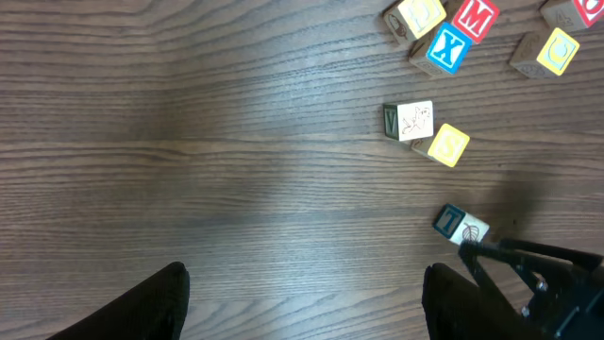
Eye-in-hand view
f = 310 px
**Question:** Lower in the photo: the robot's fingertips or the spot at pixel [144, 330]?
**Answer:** In the photo, the spot at pixel [144, 330] appears lower than the robot's fingertips.

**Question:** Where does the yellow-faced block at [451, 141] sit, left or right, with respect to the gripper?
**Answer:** Hmm, right.

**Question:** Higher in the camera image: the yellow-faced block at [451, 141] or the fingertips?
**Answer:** The yellow-faced block at [451, 141] is higher in the camera image.

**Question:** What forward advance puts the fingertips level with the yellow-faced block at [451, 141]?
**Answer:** Close to 17.4 cm.

